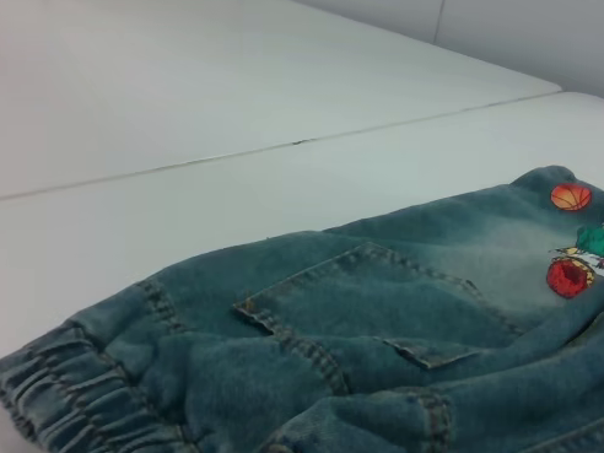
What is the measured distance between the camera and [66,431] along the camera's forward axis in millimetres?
275

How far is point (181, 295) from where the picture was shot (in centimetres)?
36.3

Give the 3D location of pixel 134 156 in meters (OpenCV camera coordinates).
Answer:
(-0.126, -0.053, 0.561)

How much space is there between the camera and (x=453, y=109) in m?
0.813

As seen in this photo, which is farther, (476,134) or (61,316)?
(476,134)

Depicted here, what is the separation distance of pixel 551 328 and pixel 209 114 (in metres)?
0.394

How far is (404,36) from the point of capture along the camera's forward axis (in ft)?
3.774

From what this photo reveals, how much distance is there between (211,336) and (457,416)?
0.358ft

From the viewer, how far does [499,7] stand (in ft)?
3.502

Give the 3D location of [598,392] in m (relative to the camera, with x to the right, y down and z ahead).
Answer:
(0.138, 0.078, 0.356)

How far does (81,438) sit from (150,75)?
1.797 feet

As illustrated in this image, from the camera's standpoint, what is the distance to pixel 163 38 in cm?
91.3

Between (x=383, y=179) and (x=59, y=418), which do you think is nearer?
(x=59, y=418)

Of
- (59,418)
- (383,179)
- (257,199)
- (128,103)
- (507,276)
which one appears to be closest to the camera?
(59,418)

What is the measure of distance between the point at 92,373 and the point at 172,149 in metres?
0.314

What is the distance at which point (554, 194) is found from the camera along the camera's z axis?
1.947 ft

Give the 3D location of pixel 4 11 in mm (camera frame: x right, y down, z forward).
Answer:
(-368, -266, 931)

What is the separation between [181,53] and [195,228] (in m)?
0.447

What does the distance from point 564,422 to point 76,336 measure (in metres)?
0.215

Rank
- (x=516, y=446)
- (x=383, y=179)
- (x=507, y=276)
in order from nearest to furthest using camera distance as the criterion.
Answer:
(x=516, y=446) → (x=507, y=276) → (x=383, y=179)

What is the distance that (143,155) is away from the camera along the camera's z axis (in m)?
0.567

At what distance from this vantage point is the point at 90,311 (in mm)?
326

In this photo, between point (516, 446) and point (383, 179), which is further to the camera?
point (383, 179)
